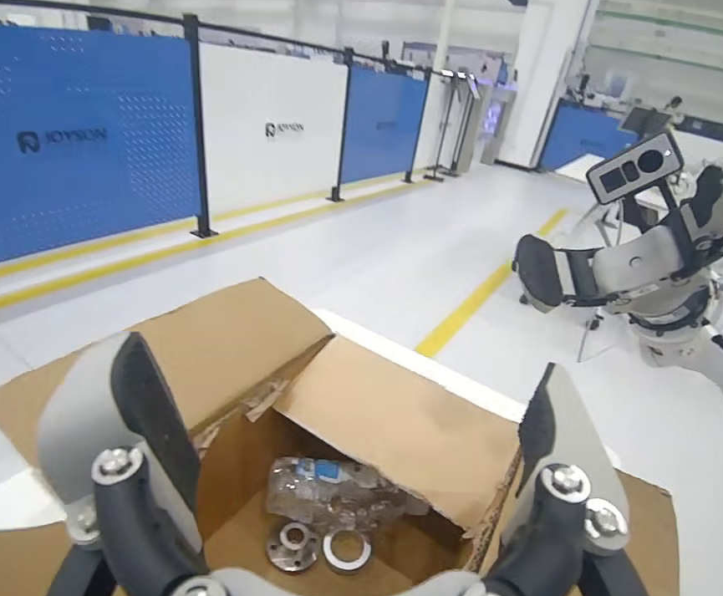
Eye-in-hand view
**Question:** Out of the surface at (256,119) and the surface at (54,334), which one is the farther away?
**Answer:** The surface at (256,119).

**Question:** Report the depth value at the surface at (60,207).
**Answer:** Around 1.85 meters.

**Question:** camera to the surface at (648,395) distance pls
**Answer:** Around 1.80 meters.

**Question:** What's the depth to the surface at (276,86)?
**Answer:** Around 2.70 meters.

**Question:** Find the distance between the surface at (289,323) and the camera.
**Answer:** Around 0.46 meters.

